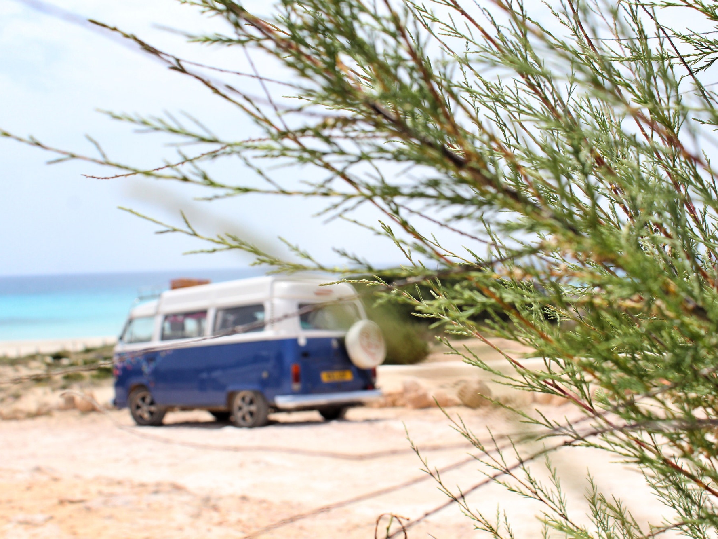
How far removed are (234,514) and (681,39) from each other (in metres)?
3.99

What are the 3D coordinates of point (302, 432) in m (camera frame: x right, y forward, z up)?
(-0.73, 8.47, -2.07)

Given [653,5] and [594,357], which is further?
[653,5]

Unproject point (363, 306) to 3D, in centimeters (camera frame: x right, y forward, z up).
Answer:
(1, 112, -6)

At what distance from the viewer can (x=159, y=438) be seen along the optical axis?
7528 millimetres

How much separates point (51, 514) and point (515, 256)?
14.8 ft

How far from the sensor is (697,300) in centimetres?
111

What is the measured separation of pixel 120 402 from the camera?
1109 cm

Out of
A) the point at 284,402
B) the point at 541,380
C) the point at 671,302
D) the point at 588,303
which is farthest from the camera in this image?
the point at 284,402

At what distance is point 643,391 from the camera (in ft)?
3.62

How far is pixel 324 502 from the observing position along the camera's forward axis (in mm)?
4882

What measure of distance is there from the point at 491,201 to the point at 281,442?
708cm

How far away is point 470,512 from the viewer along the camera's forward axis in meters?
2.03

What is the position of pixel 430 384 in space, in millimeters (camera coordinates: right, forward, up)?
(1167, 10856, -1873)

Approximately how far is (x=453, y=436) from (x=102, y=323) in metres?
64.4

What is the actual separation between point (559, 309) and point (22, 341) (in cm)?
5322

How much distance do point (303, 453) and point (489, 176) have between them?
6.25 metres

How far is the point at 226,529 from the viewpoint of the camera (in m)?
4.26

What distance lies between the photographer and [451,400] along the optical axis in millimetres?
10036

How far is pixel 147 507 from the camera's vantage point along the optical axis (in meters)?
4.78

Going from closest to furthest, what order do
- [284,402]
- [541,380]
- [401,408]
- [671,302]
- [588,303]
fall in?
[671,302], [588,303], [541,380], [284,402], [401,408]

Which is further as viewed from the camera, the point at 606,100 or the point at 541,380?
the point at 541,380

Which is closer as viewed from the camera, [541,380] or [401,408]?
[541,380]
